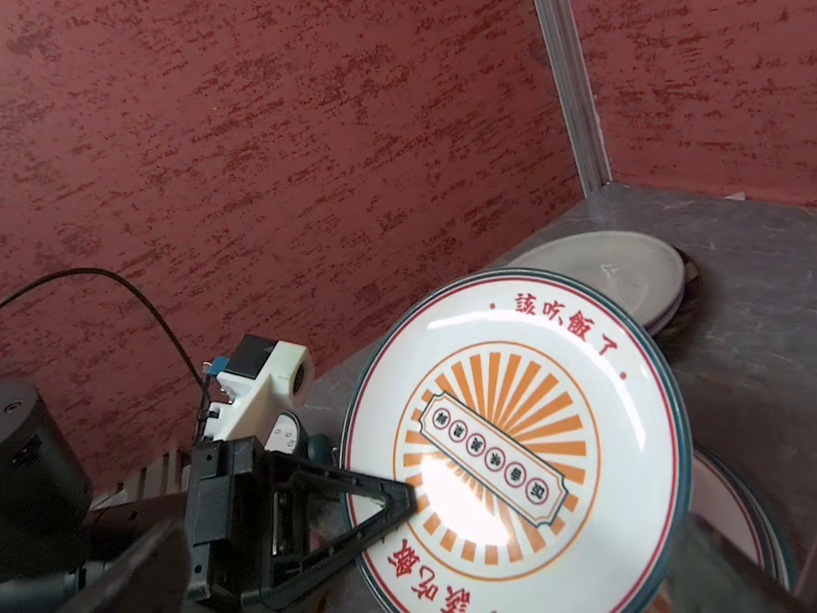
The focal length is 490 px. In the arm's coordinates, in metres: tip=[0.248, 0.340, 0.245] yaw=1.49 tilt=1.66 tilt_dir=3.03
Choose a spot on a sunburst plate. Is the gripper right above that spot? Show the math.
Sunburst plate: pixel (510, 471)
Going straight down, the gripper lands: below the picture
Offset right in the picture ≈ 0.006 m
Offset up in the picture ≈ 0.126 m
Picture right, in the arm's axes = (cos(yaw), sin(yaw)) = (cos(1.49), sin(1.49)) = (0.081, 0.997)
Picture up, in the arm's axes = (-sin(yaw), cos(yaw)) = (-0.997, 0.081)
Move = offset right × picture right + offset up × picture up = 0.006 × (0.081, 0.997) + 0.126 × (-0.997, 0.081) = (-0.125, 0.016) m
Target = tip + move = (0.248, 0.340) + (-0.125, 0.016) = (0.123, 0.356) m
Length of the move = √((-0.125)² + 0.016²) = 0.126 m
Lined up (within 0.02 m)? 0.126 ≥ 0.02, so no
